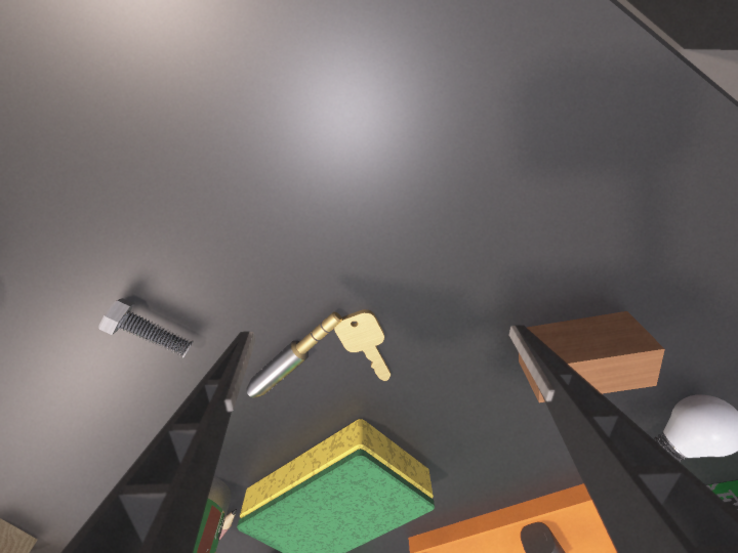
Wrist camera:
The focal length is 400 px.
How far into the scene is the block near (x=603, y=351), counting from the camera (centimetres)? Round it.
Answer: 19
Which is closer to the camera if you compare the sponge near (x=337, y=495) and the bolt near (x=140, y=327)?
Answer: bolt
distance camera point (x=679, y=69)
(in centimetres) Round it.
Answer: 15
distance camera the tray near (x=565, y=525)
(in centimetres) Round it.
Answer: 30
